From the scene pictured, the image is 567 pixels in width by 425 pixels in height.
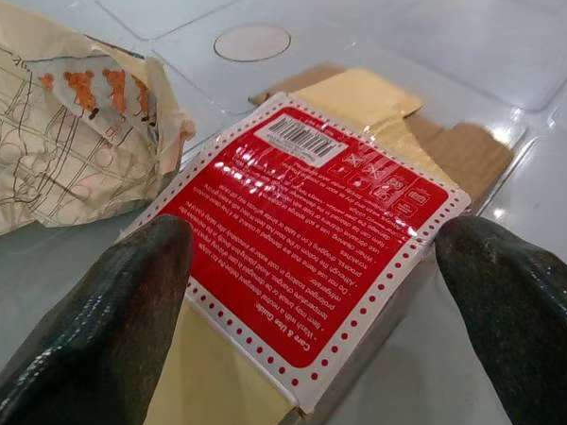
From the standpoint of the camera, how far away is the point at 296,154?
14.1 cm

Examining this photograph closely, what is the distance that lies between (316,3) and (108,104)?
0.682 feet

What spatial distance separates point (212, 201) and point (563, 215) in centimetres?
12.6

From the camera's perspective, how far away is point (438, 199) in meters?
0.123

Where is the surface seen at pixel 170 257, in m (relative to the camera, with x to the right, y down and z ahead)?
(-0.024, 0.009, 0.080)

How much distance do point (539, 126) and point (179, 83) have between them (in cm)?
18.1

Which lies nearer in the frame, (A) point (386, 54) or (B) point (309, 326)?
(B) point (309, 326)

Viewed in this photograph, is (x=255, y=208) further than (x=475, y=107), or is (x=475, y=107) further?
(x=475, y=107)

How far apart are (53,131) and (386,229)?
0.374 feet

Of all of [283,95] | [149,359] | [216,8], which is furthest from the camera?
[216,8]

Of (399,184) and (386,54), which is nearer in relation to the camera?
(399,184)

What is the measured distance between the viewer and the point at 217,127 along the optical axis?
180 millimetres

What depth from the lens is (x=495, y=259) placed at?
75 millimetres

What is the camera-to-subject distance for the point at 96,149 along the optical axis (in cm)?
13.0

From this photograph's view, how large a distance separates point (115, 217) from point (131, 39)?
161 millimetres

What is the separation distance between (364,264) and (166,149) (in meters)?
0.072

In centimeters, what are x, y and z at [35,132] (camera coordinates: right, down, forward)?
(-8.4, -2.7, 12.9)

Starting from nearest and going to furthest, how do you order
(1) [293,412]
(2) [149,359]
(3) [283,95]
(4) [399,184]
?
(2) [149,359] → (1) [293,412] → (4) [399,184] → (3) [283,95]

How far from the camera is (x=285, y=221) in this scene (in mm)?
123

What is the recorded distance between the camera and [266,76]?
0.212m

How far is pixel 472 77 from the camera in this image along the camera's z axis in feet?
0.663

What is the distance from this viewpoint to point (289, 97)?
0.547ft

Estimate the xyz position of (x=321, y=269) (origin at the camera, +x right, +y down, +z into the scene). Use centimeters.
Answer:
(1.1, 1.6, 11.1)
